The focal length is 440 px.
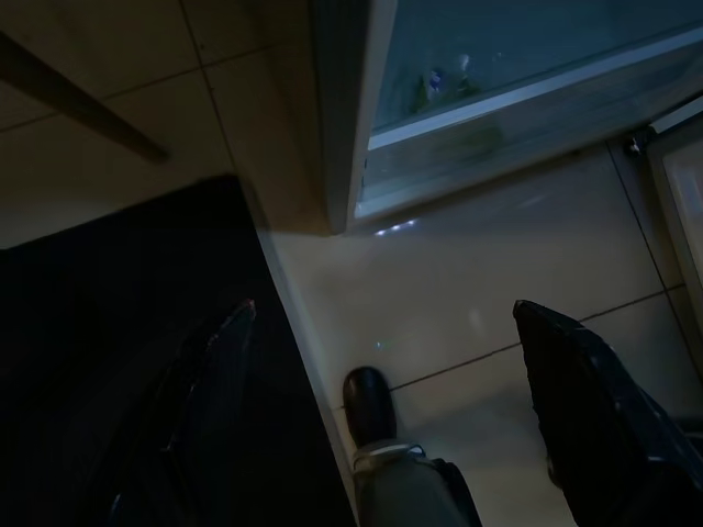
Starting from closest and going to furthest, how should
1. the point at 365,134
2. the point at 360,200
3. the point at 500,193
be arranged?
the point at 365,134 < the point at 360,200 < the point at 500,193

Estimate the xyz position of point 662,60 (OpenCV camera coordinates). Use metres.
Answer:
(0.312, -0.206, 0.438)

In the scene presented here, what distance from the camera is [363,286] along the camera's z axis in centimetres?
67.3

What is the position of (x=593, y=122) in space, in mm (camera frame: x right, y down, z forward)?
(333, -199, 604)

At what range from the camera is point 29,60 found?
1.406 feet

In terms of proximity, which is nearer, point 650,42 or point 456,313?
point 650,42

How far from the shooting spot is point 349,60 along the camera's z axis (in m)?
0.187

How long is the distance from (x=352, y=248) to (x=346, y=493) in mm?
366

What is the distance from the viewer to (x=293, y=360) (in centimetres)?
66.2

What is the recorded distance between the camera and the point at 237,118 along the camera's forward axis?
68.3cm

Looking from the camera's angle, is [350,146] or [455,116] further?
[455,116]

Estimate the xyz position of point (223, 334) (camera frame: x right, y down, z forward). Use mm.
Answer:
(-26, 14, 90)

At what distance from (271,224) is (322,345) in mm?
199

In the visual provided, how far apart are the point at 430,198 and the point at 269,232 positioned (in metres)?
0.245

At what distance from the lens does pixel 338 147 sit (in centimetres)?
28.9

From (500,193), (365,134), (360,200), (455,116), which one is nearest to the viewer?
(365,134)

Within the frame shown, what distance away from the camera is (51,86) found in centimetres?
45.4

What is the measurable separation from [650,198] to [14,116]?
39.93 inches

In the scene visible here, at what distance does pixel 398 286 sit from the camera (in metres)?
0.675

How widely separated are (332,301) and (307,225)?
122mm

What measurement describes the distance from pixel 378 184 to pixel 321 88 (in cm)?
36.8

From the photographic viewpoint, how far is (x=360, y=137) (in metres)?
0.289

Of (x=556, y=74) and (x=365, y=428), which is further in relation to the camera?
(x=365, y=428)
